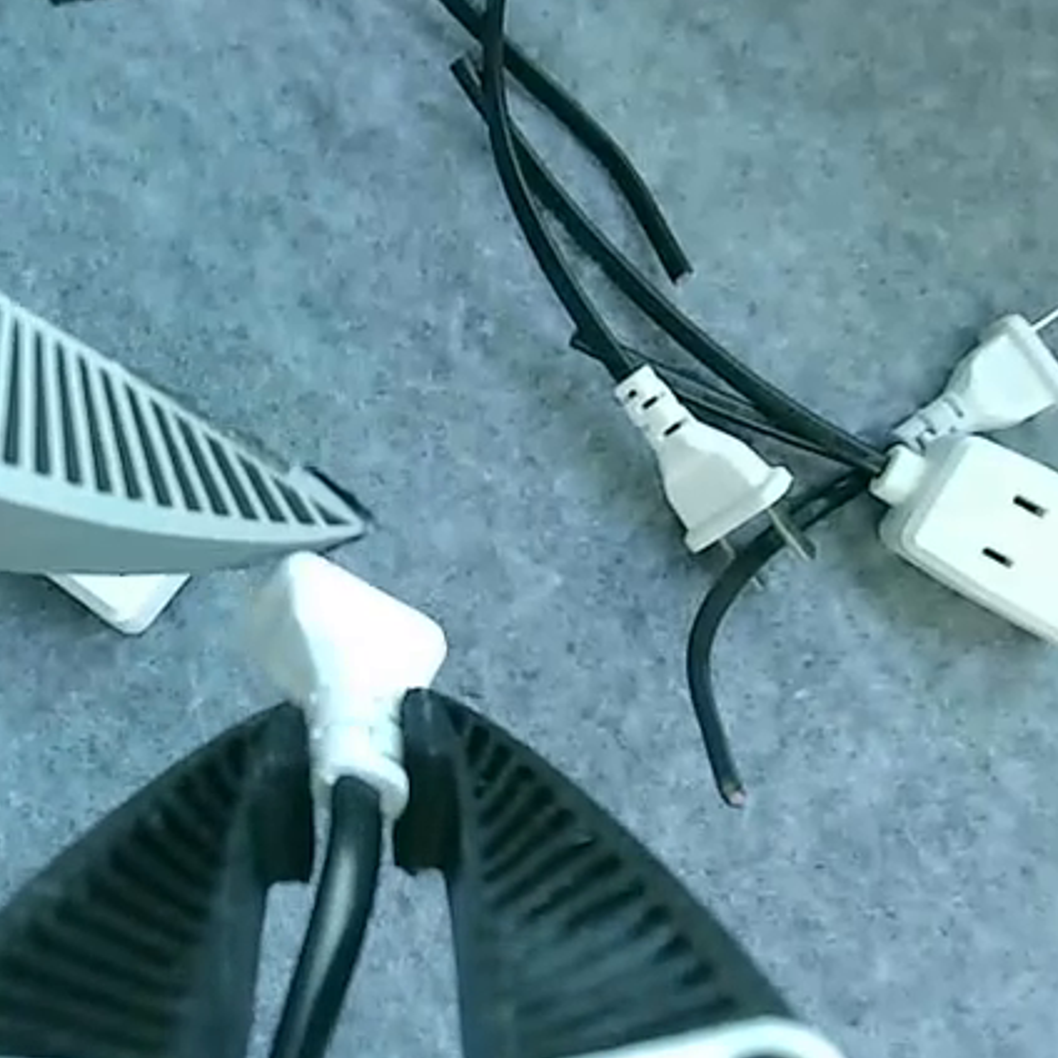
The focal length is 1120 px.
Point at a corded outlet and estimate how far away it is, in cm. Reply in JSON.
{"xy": [1054, 557], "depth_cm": 22.5}
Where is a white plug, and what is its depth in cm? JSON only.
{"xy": [717, 480], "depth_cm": 23.0}
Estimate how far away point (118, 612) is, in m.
0.209
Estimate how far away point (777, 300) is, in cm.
25.9
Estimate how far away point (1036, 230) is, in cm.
27.2
